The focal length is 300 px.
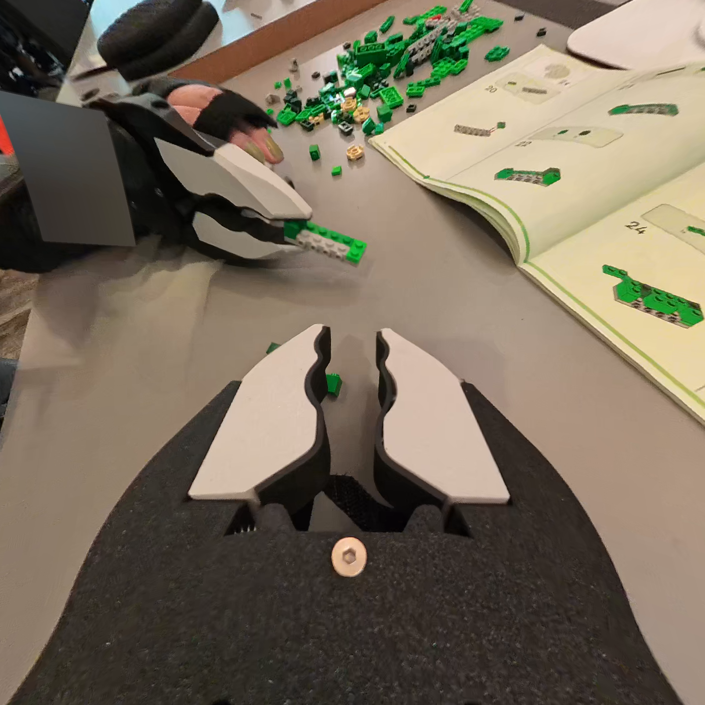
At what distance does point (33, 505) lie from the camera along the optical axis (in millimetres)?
180

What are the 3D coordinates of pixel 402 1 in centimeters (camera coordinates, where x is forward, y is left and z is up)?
(39.8, -6.7, 47.2)

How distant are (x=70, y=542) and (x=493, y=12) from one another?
1.958ft

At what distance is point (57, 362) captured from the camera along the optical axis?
23.4 cm

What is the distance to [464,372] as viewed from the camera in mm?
157

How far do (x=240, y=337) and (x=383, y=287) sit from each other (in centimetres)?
10.3

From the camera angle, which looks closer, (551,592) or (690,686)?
(551,592)

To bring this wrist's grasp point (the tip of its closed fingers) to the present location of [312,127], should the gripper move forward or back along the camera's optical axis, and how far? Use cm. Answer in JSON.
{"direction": "forward", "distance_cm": 15.8}

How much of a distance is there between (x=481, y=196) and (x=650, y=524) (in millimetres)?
176

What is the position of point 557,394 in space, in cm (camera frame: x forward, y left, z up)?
(14.2, -9.8, -2.0)

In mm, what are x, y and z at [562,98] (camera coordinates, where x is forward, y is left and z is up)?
(231, -164, 198)

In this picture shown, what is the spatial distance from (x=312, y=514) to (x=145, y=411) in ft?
0.434

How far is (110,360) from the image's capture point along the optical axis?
222mm

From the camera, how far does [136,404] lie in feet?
0.646

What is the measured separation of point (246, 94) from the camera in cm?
37.9

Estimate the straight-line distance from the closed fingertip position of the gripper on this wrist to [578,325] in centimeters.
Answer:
11.8

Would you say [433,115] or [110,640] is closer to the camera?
[110,640]

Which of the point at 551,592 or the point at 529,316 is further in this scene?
the point at 529,316

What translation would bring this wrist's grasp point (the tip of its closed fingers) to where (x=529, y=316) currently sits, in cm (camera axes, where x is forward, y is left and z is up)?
(1.9, -9.7, 1.0)

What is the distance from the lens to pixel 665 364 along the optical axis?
134mm

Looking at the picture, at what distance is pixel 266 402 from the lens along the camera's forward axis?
0.085m

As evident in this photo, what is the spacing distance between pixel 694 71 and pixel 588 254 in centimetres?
14.5

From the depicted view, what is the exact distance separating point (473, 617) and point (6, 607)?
24.8 cm

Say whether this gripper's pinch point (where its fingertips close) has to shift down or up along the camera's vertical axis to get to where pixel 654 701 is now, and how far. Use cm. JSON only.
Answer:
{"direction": "down", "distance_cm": 5.6}

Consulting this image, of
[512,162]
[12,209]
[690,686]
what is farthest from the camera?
[512,162]

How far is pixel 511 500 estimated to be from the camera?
6.2 cm

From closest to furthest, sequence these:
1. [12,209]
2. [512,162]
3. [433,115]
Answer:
[12,209] < [512,162] < [433,115]
